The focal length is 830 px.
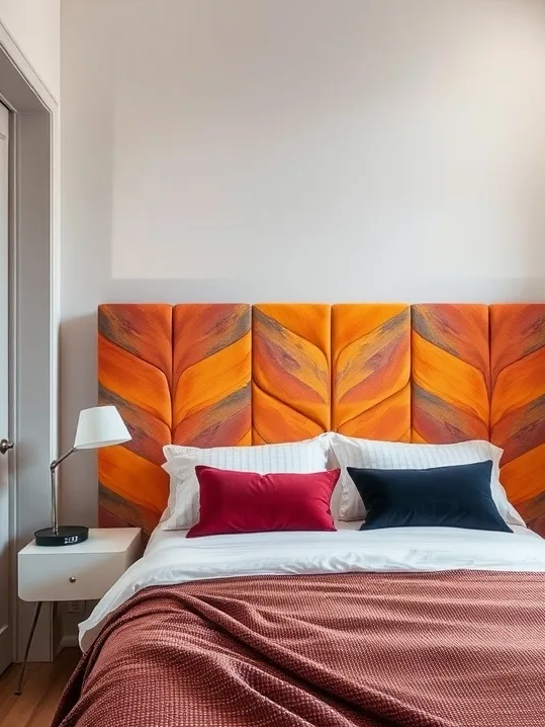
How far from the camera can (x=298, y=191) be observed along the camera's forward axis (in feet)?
12.6

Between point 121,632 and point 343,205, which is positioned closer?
point 121,632

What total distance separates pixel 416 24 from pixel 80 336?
84.0 inches

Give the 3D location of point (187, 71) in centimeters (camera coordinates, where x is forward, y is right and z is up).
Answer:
(382, -39, 135)

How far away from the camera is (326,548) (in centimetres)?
291

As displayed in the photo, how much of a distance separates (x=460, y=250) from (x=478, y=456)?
96 cm

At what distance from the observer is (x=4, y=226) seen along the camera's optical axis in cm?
353

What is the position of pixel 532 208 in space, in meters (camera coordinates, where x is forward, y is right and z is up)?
(3.88, 1.22, 0.73)

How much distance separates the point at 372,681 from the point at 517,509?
2185 millimetres

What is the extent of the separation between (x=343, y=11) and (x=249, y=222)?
1.08 metres

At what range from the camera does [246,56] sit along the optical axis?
3.83m

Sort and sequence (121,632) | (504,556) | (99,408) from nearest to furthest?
(121,632) < (504,556) < (99,408)

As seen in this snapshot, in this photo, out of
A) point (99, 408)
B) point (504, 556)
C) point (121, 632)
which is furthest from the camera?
point (99, 408)

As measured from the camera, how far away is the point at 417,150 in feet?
12.7

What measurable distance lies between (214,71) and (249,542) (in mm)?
2151

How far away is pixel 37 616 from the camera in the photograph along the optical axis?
3.47 m

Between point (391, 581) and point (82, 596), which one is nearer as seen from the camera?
point (391, 581)

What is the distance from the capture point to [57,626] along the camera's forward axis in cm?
374

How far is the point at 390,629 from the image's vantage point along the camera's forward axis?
7.06ft

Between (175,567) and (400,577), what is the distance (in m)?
0.71

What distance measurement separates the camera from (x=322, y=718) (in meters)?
1.65

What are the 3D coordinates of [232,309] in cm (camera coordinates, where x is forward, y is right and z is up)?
(375, -18, 24)
